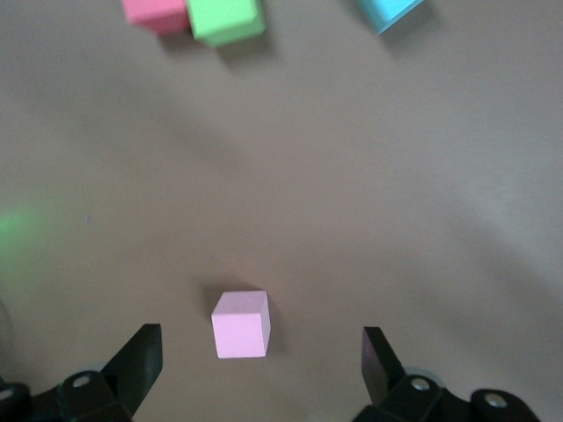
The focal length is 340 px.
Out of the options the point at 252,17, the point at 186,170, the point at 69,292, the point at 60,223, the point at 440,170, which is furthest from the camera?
the point at 69,292

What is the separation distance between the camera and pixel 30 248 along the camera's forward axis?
0.477 metres

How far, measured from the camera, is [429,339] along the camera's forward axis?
1.505 ft

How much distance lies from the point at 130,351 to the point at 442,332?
17.29 inches

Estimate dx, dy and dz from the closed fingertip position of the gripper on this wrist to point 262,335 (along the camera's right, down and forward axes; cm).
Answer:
(-1.6, 8.2, 24.4)

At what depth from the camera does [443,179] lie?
395 mm

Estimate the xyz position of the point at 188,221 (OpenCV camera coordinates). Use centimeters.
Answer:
(-12.4, 0.9, 44.2)

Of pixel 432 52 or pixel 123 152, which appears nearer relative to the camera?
pixel 432 52

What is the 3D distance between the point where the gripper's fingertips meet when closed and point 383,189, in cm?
28.8

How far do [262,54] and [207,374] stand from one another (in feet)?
1.474

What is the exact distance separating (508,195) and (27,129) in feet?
1.942

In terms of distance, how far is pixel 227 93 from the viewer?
39.1 centimetres

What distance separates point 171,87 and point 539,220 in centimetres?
45.9

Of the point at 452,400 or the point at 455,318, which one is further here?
the point at 455,318

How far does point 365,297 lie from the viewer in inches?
17.66

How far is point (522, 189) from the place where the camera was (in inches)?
15.34

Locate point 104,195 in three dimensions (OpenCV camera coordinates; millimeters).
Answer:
(-235, -25, 443)

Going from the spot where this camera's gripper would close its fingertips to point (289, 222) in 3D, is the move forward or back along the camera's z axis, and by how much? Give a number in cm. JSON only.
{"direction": "forward", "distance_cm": 26.4}

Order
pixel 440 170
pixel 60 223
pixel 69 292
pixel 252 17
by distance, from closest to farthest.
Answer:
pixel 252 17, pixel 440 170, pixel 60 223, pixel 69 292

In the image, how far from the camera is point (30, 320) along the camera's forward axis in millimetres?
514

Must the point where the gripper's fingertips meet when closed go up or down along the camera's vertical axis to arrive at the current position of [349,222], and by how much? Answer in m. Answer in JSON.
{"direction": "up", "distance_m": 0.052}

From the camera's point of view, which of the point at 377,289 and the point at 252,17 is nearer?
the point at 252,17

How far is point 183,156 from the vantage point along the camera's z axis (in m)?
0.417

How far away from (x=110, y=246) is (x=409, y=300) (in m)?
0.407

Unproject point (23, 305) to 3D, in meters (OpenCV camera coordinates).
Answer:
(-0.391, 0.136, 0.507)

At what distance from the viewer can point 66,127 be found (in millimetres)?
420

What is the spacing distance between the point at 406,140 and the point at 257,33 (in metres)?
0.203
